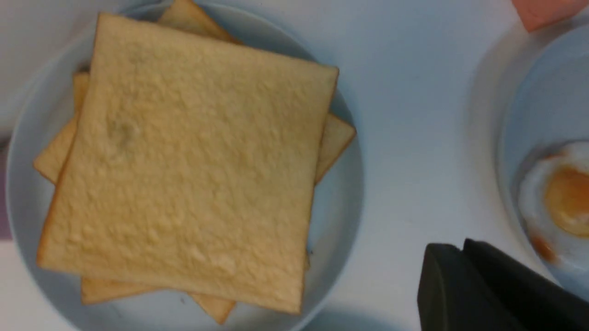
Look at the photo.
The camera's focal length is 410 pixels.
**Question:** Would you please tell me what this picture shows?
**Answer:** It shows a plate of stacked toasted bread slices beside another plate with what looks like a fried egg, on a light surface with part of a dark gripper in view.

**Question:** Which is nearest the camera out of the spot at (540, 237) and the spot at (307, 77)?
**Answer:** spot at (307, 77)

**Question:** What's the 3D distance the spot at (96, 188) to the blue plate at (338, 220), in cm? No need to be exact. Just the number.
**Answer:** 13

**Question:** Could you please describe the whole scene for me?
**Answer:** A pale round plate on the left holds a stack of toasted bread slices, with one large slice lying on top of others. On the right, a second plate, partly out of view, holds what looks like a fried egg with an orange yolk. Both sit on a light surface, and a dark gripper part enters from the bottom right.

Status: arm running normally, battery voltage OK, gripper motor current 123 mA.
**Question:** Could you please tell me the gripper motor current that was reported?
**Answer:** The reported gripper motor current is 123 mA.

**Question:** what is distance of the blue plate at (338, 220) to the camera
Give it in cm. No need to be exact. Just the number.
**Answer:** 24

**Question:** Which object has the greater depth, the spot at (503, 95) or the spot at (293, 291)?
**Answer:** spot at (503, 95)

